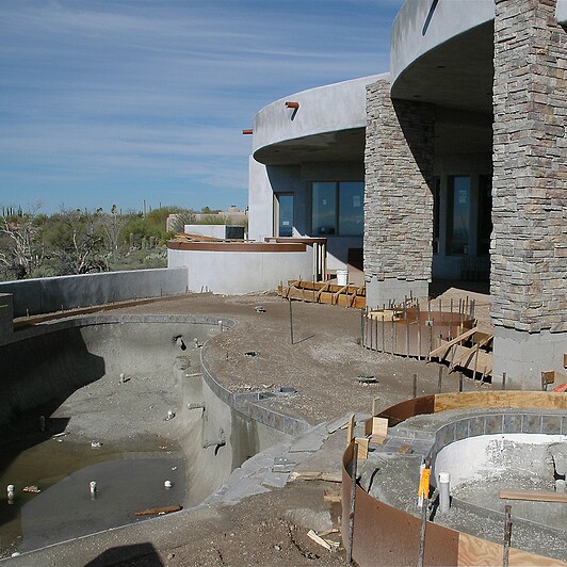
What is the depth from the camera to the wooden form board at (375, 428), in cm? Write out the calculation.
Opposite edges: (376, 416), (376, 444)
True size across the line of sight: about 29.9 cm
Apparent size = 444 - 416 = 28 px
Focal length: about 670 px
Depth = focal length * true size / apparent size = 670 * 29.9 / 28 = 715.5 cm
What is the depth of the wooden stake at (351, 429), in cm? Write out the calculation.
Opposite edges: (352, 413), (350, 445)
True size across the line of sight: about 34.6 cm
Apparent size = sqrt((352 - 350)^2 + (445 - 413)^2) = 32 px
Depth = focal length * true size / apparent size = 670 * 34.6 / 32 = 724.4 cm
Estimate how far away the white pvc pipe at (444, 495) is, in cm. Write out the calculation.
Opposite edges: (444, 472), (443, 513)
True size across the line of sight: about 33.2 cm
Apparent size = sqrt((444 - 443)^2 + (513 - 472)^2) = 41 px
Depth = focal length * true size / apparent size = 670 * 33.2 / 41 = 542.5 cm
